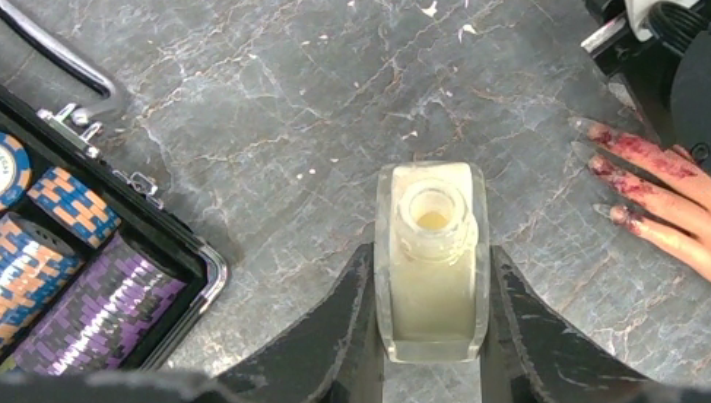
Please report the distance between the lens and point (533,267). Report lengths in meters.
0.350 m
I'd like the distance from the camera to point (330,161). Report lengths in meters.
0.353 m
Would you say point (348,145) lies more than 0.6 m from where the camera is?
no
